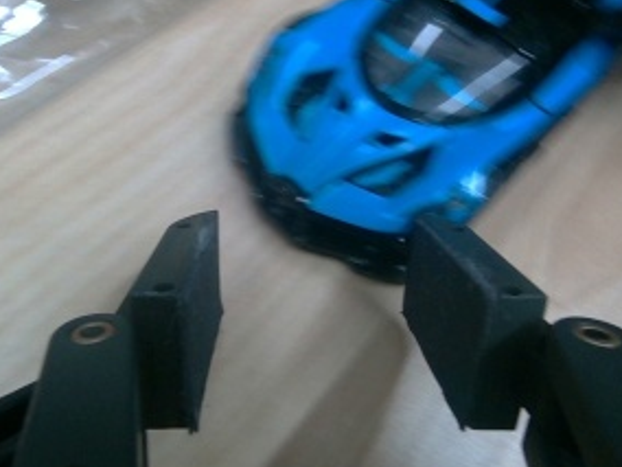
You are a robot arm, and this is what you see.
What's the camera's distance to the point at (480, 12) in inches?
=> around 5.2 in
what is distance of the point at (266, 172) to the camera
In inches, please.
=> around 4.4 in
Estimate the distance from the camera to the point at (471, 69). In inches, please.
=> around 4.9 in
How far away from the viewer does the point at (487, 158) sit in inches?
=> around 4.4 in
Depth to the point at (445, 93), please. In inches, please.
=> around 4.7 in
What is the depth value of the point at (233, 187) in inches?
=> around 4.9 in
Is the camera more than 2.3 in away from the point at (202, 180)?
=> yes
